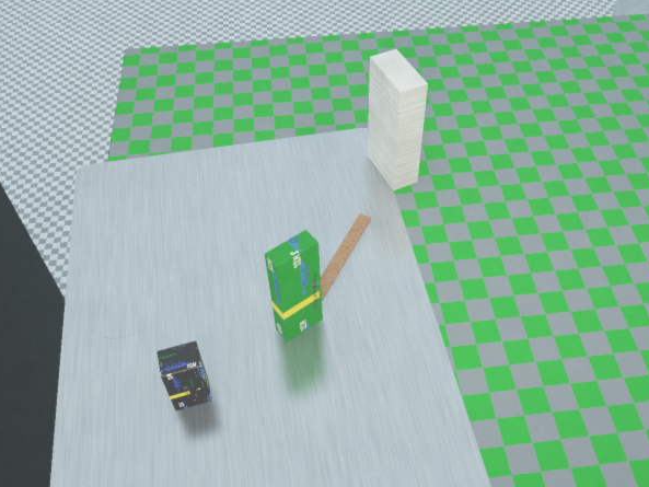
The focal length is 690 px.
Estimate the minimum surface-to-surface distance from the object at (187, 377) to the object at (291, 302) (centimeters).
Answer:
About 8.3 centimetres.
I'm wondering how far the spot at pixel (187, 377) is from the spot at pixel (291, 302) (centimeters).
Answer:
About 11.7 centimetres.
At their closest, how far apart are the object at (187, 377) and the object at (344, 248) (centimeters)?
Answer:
About 13.6 centimetres.
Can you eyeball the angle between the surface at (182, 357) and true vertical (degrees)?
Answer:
About 90°.
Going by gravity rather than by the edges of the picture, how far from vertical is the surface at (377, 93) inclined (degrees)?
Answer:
About 0°.
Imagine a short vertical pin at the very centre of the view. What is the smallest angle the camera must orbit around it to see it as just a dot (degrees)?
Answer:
About 39°.
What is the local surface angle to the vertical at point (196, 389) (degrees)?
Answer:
About 0°.
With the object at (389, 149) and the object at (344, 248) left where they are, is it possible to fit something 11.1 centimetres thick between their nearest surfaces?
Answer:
Nope.
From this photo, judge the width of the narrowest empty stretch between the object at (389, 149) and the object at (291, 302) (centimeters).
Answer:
About 19.4 centimetres.
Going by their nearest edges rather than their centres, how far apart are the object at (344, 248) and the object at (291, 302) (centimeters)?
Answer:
About 1.1 centimetres.
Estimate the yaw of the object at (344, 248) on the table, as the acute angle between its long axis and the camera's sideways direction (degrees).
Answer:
About 63°.
